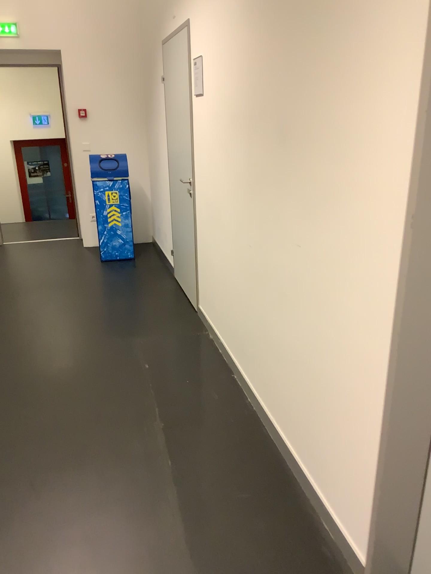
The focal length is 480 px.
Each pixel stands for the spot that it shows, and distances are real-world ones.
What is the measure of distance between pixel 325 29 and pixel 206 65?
4.82 feet

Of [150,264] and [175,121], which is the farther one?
[150,264]

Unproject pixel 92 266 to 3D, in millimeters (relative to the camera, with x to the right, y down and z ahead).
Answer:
(-1262, -143, 4895)

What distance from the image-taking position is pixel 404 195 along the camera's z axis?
1.15 meters

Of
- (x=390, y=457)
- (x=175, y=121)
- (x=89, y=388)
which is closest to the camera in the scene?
(x=390, y=457)

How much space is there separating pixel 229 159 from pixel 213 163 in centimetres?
31

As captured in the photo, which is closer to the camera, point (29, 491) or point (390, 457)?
point (390, 457)

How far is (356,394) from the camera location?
1480mm

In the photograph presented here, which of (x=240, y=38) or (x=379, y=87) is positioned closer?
(x=379, y=87)

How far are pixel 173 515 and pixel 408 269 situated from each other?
1.31 meters

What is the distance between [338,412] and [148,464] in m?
0.95

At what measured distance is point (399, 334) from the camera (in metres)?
1.23

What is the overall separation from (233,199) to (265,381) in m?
0.95

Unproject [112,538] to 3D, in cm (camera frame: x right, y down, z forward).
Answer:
(-37, 94, 174)

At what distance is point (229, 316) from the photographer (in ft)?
9.30

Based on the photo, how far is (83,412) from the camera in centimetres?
248

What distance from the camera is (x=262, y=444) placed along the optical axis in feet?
7.30

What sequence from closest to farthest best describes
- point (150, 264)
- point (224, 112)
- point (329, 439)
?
1. point (329, 439)
2. point (224, 112)
3. point (150, 264)

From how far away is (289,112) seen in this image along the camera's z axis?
1731 millimetres

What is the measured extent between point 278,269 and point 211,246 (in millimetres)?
1102

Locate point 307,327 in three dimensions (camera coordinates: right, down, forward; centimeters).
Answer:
(35, 18, 178)

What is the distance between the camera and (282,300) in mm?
1995

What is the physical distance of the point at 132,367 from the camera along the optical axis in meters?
2.92
